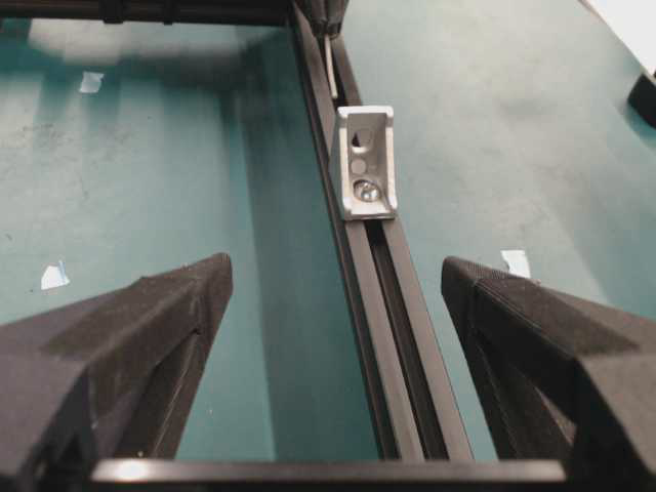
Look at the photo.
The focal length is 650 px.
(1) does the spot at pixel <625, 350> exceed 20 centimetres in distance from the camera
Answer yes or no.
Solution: no
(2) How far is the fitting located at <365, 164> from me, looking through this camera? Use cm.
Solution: 23.2 centimetres
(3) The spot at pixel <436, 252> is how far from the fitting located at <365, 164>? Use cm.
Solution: 5.5 centimetres
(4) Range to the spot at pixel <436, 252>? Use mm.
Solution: 265 millimetres
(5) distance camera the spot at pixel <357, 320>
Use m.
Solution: 0.207 metres
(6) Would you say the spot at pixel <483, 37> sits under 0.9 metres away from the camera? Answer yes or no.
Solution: yes
